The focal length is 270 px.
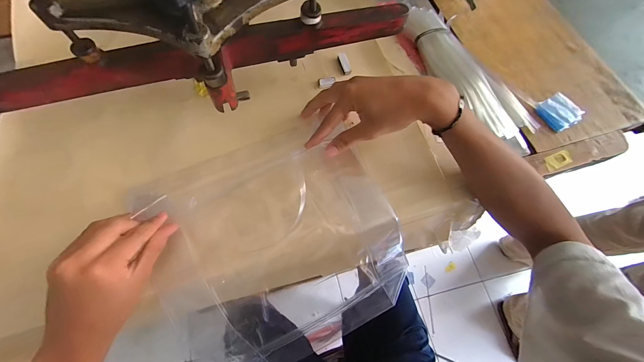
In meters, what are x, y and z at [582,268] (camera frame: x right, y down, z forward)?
(0.276, 0.093, 0.291)

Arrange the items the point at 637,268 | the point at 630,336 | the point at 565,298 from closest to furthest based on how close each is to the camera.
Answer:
the point at 630,336 < the point at 565,298 < the point at 637,268

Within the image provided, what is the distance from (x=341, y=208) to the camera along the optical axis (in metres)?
0.330

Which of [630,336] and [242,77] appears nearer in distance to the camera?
[630,336]

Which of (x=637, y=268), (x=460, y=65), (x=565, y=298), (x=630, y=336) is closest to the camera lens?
(x=630, y=336)

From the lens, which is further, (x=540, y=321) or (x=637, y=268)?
(x=637, y=268)

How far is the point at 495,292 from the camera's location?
118.2 centimetres

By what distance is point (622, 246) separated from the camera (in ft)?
2.962

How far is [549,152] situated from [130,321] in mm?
1237

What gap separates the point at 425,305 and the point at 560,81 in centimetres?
99.6

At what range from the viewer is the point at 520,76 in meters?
0.429

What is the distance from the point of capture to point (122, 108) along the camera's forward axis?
0.376 meters

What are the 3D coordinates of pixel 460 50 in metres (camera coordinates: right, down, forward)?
(0.213, -0.202, 0.423)

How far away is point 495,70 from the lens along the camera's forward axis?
448 millimetres

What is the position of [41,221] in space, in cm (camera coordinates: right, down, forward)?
(-31.2, 4.6, 30.5)

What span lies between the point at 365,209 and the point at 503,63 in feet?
1.155

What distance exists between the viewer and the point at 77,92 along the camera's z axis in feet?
1.005

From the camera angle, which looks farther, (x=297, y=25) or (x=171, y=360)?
(x=171, y=360)

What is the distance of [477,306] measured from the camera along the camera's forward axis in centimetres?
118.4

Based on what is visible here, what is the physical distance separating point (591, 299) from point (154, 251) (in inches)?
17.23

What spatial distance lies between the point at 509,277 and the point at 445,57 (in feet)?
3.592

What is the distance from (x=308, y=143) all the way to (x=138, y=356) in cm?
109.3

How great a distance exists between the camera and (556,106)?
403 millimetres
